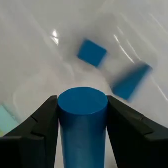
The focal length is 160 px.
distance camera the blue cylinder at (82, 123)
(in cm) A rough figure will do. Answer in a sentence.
Seen from the camera, the blue cylinder at (82, 123) lies at a depth of 9 cm.
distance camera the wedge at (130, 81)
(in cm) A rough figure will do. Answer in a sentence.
Seen from the camera, the wedge at (130, 81) lies at a depth of 24 cm.
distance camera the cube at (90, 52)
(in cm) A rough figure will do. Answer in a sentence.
Seen from the camera, the cube at (90, 52) lies at a depth of 23 cm.
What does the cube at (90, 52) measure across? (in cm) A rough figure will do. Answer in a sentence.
The cube at (90, 52) is roughly 4 cm across.
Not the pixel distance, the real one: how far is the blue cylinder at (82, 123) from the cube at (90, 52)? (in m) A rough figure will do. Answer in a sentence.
The distance separating the blue cylinder at (82, 123) and the cube at (90, 52) is roughly 0.16 m.
